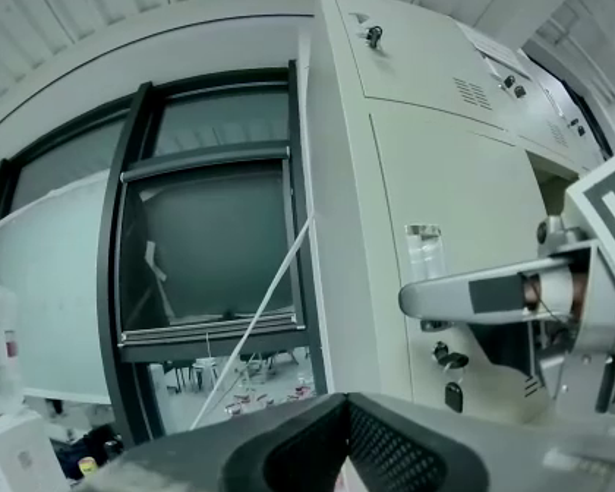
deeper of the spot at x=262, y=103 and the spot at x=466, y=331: The spot at x=262, y=103
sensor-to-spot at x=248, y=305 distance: 100.2 centimeters
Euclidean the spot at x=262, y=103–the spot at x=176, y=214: 81.6 centimeters
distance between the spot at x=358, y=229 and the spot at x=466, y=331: 15.5 centimeters
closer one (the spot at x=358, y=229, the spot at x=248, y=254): The spot at x=358, y=229
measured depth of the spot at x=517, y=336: 11.8 centimeters
